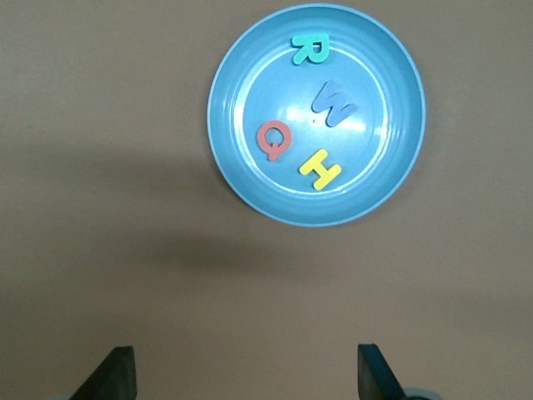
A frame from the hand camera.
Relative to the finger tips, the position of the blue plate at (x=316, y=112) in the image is higher.
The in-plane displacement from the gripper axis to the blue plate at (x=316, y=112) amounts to 0.055 metres right and 0.130 metres up.
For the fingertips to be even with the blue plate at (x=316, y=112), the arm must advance 0.209 metres.
